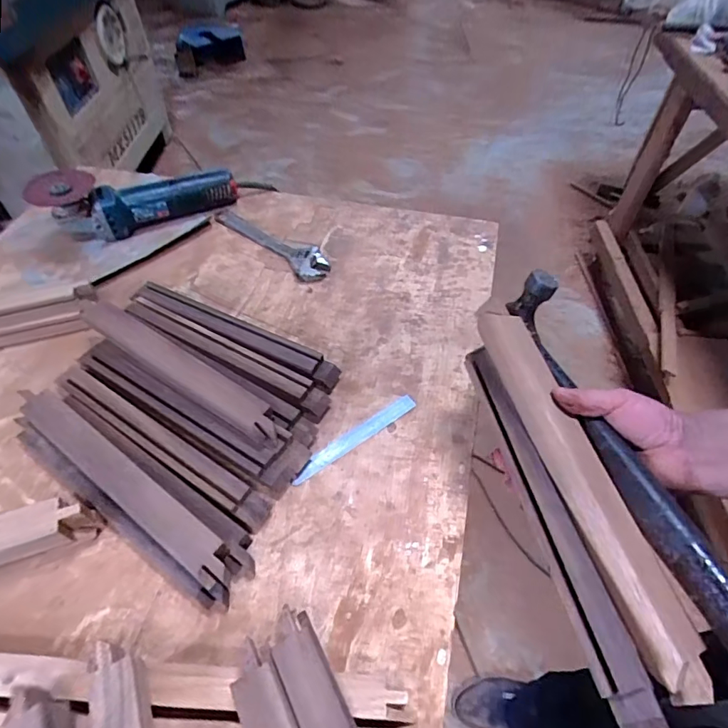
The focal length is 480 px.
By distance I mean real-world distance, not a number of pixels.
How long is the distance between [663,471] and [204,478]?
0.412 meters

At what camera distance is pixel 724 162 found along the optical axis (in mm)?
1842

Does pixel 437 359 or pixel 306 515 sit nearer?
pixel 306 515

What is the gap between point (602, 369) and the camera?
1506 mm

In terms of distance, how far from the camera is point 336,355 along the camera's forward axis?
0.611m

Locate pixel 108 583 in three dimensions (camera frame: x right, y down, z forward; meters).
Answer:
(-0.241, 0.206, 0.449)

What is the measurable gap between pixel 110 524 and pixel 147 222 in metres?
0.473

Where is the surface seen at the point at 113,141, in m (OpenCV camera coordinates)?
(-0.869, -0.773, 1.653)

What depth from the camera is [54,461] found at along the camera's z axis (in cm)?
49.8

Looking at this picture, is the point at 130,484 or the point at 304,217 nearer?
the point at 130,484

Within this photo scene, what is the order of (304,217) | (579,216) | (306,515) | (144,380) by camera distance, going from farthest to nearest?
(579,216), (304,217), (144,380), (306,515)

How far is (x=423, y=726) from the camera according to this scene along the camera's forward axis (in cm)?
38.4

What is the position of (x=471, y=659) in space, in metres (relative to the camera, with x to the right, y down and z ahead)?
(0.230, 0.634, 1.019)

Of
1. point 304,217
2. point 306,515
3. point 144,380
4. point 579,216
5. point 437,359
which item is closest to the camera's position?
point 306,515

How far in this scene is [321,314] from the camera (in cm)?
65.7

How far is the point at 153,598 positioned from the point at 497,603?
856 mm

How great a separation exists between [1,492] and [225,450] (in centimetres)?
24.3

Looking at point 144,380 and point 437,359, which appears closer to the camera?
point 144,380

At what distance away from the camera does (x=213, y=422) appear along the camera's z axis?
0.516m

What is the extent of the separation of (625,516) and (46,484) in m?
0.556

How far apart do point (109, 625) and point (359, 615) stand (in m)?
0.225

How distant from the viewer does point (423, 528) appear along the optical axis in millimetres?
483

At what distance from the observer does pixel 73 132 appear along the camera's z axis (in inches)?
56.81
